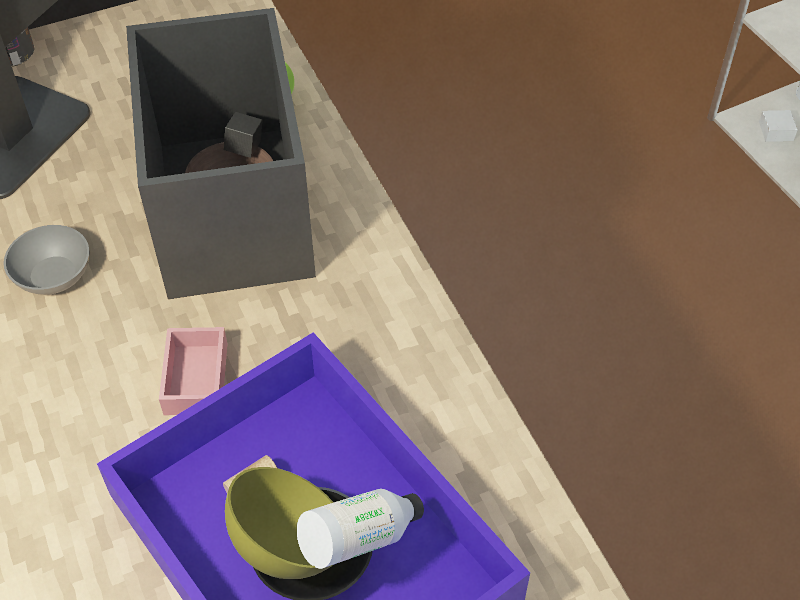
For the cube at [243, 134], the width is 0.05 m.
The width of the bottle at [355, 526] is 0.06 m.
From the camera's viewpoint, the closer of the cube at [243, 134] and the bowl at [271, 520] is the bowl.
